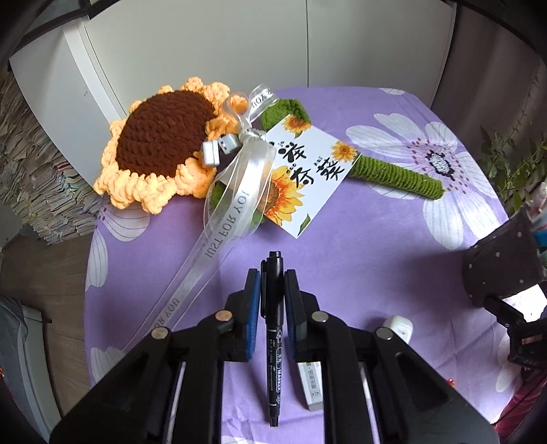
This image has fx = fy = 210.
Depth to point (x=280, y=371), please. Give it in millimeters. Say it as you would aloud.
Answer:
one hundred four millimetres
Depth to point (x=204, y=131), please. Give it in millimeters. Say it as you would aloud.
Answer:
one hundred ninety-four millimetres
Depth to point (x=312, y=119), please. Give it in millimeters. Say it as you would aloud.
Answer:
two hundred fifty-nine millimetres
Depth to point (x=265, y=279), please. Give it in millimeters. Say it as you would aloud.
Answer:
one hundred fifteen millimetres
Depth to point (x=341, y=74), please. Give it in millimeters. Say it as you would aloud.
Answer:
four hundred sixty-three millimetres
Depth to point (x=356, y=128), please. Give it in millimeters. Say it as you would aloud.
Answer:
two hundred forty-seven millimetres
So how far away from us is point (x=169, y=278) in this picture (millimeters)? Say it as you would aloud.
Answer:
one hundred sixty-eight millimetres
